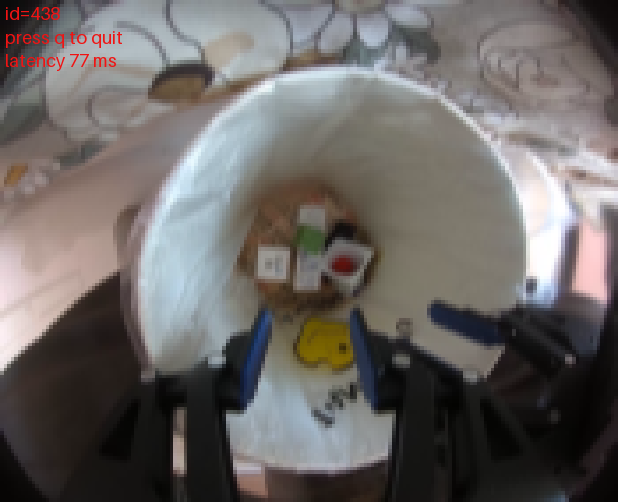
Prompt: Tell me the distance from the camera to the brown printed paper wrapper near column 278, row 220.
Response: ~32.4 centimetres.

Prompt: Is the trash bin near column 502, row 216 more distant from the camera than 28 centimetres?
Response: No.

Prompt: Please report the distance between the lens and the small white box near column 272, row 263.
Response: ~30.6 centimetres.

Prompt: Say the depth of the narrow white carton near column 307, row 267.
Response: ~32.5 centimetres.

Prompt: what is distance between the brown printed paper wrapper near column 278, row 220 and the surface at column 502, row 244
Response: ~27.1 centimetres.

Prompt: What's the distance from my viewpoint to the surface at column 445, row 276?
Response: ~20.5 centimetres.

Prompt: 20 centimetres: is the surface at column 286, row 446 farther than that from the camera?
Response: No.

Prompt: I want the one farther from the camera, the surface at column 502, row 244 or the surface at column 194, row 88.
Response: The surface at column 502, row 244.

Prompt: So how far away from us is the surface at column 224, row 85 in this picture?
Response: ~7.1 centimetres.

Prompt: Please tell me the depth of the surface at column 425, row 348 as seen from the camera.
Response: ~20.2 centimetres.

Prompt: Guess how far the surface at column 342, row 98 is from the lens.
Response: ~9.4 centimetres.

